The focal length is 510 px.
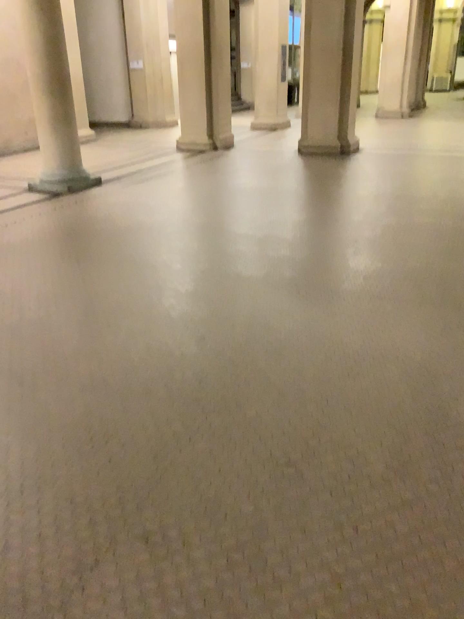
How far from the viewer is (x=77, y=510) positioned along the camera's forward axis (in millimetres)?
1882

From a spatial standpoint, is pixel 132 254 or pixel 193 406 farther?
pixel 132 254

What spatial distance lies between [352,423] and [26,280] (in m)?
2.93

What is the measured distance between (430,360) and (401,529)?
1.24 meters

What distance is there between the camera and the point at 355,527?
177 centimetres

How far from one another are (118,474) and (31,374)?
1.00 m

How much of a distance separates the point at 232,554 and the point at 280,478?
1.29 ft

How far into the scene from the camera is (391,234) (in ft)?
16.3

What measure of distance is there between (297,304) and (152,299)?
1.03 metres

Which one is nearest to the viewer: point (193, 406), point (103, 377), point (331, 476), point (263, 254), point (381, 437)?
point (331, 476)

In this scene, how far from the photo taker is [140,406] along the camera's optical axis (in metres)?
2.46

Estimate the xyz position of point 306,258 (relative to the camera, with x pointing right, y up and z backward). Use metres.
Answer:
(0.66, 0.38, -4.44)

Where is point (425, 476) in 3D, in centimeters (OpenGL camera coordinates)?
(75, -67, -199)

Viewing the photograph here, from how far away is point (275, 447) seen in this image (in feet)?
7.12

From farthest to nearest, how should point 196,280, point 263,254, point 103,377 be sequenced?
point 263,254, point 196,280, point 103,377

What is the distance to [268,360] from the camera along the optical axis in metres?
2.83

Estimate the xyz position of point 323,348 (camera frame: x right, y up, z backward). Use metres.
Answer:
(0.53, -0.26, -2.94)

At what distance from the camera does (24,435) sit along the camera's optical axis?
7.51 feet

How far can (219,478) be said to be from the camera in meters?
2.01

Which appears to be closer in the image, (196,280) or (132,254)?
(196,280)

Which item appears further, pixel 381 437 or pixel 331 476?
pixel 381 437

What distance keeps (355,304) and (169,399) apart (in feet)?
5.25

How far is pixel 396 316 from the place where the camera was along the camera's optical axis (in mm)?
3326
